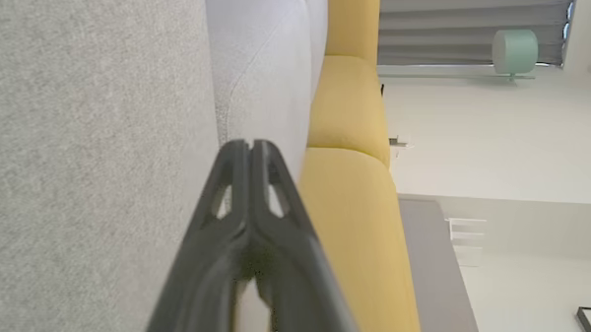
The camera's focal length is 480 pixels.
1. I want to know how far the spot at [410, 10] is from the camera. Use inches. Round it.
140 inches
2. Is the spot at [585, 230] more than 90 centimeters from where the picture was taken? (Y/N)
Y
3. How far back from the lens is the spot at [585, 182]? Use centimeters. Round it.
218 centimeters
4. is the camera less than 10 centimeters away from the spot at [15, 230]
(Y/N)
N
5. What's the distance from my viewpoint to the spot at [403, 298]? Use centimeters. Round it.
118 centimeters
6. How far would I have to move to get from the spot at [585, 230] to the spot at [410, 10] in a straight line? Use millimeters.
2053 millimeters
